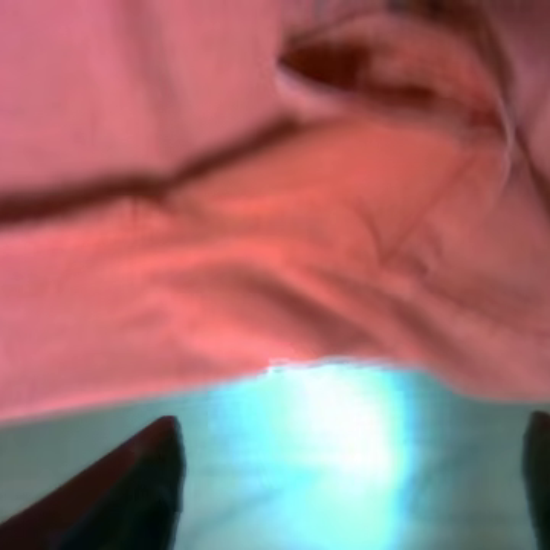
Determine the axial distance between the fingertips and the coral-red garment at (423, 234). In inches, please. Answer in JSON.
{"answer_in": 5.8}
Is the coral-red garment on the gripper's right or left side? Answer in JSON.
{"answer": "right"}
